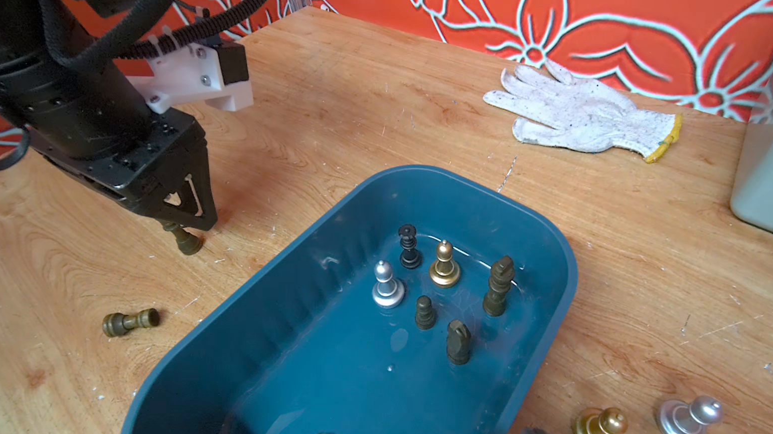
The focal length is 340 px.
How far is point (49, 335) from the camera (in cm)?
27.1
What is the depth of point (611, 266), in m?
0.283
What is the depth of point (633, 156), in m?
0.363
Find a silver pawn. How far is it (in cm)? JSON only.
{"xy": [390, 290], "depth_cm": 26.0}
